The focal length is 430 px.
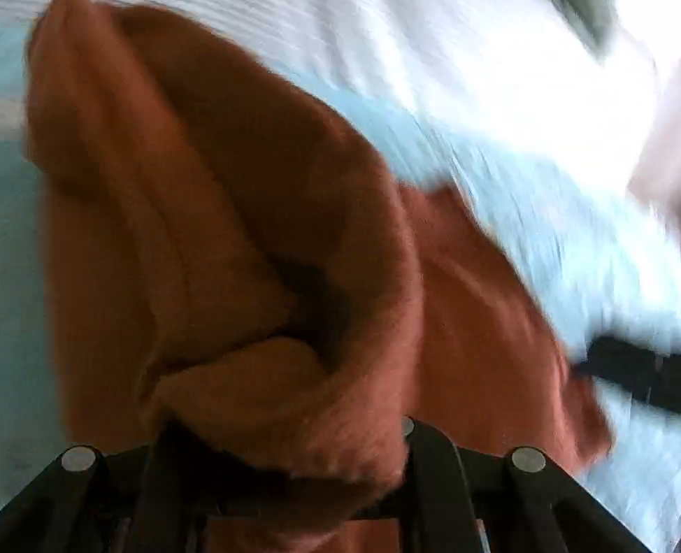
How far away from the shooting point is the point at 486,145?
1.808 ft

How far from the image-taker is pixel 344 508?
77mm

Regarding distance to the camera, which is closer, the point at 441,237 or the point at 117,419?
the point at 117,419

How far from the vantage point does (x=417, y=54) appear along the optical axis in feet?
1.561

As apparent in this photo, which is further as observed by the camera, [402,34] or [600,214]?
[600,214]

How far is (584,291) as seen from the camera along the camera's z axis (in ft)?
1.342

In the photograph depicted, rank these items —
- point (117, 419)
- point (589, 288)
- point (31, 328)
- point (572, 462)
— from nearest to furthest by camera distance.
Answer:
point (117, 419) → point (31, 328) → point (572, 462) → point (589, 288)

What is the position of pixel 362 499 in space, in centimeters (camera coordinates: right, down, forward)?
(0.5, 4.3, 7.6)

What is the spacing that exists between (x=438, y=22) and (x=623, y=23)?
0.447 metres

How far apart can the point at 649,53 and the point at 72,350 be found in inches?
39.72

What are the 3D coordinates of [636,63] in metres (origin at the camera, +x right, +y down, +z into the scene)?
(0.596, -0.390, 0.626)

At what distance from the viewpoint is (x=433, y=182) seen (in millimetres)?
420

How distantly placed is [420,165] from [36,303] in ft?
1.217

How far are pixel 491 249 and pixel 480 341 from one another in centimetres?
10.4

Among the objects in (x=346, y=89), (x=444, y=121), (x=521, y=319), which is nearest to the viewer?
(x=521, y=319)

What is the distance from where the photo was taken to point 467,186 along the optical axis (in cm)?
44.1

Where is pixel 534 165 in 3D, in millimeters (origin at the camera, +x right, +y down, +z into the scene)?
(288, -156, 577)

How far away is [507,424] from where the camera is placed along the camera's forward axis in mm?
239

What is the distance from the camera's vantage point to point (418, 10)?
0.438 metres

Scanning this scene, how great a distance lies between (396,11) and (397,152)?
0.177 metres

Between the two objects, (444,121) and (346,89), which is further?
(444,121)

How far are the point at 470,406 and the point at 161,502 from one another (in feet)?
0.709

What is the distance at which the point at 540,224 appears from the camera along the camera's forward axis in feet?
1.498
